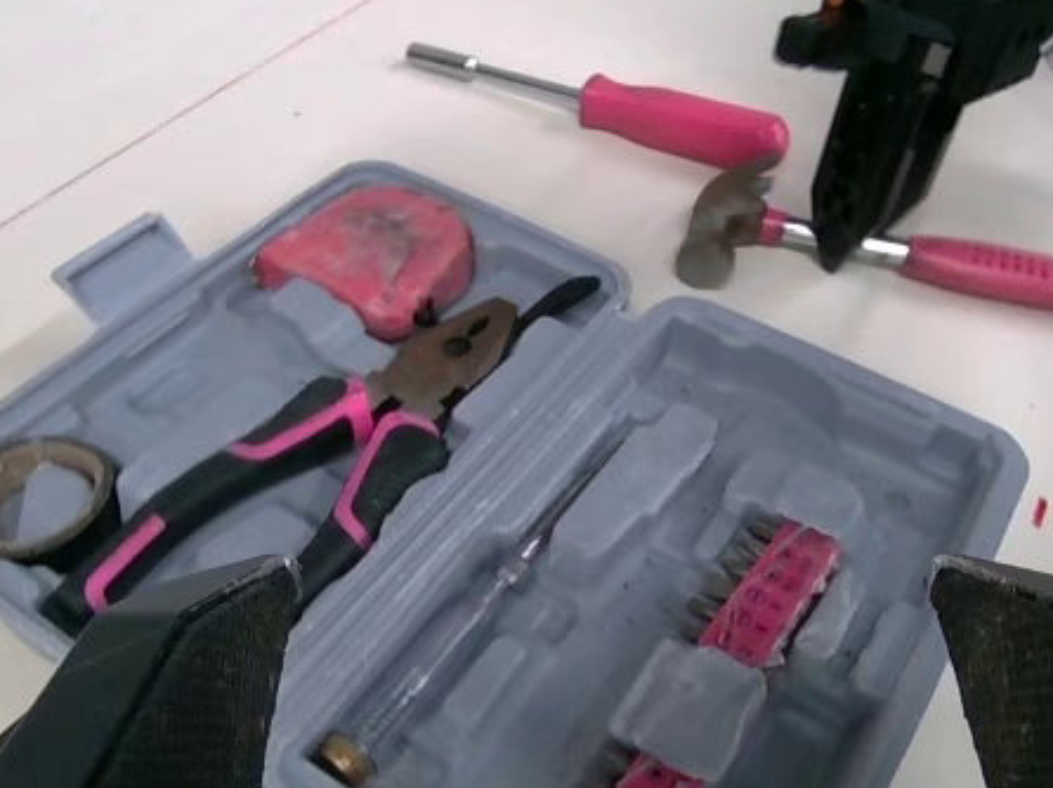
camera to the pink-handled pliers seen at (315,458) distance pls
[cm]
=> Roughly 26.1 centimetres from the viewpoint.
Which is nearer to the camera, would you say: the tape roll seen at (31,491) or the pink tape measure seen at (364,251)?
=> The nearer one is the tape roll.
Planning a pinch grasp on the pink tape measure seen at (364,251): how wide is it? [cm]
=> It measures about 6.1 centimetres.
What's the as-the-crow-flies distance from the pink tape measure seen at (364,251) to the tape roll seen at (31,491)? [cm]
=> The distance is about 12.5 centimetres.
